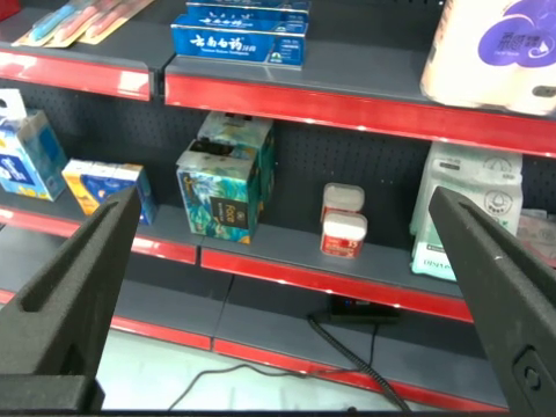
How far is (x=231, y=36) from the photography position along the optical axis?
19.68 inches

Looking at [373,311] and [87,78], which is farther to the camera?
[373,311]

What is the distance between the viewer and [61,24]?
544 millimetres

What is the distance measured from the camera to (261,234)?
804 mm

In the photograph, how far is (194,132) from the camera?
89.8 cm

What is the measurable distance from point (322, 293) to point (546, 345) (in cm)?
106.0

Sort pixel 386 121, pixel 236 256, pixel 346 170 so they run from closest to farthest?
pixel 386 121 < pixel 236 256 < pixel 346 170

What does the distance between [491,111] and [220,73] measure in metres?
0.334

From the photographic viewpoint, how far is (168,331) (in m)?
0.989

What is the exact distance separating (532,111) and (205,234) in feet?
1.893

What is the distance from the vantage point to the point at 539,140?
0.469 meters

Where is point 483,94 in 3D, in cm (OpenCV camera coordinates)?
(23.8, -13.2, 45.2)

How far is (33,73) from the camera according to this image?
526 mm

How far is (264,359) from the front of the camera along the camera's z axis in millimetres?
1012

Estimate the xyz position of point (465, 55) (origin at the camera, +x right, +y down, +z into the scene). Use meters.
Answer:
(0.205, -0.168, 0.428)

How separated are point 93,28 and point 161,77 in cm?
15.5

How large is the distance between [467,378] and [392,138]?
26.66 inches

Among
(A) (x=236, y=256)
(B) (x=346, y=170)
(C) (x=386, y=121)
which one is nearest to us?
(C) (x=386, y=121)

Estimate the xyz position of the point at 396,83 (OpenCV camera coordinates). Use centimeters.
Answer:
(15.1, -15.8, 49.2)

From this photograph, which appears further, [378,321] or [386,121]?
[378,321]

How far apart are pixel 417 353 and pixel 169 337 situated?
0.670 metres

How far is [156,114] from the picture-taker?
34.61 inches

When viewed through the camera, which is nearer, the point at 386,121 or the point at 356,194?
the point at 386,121
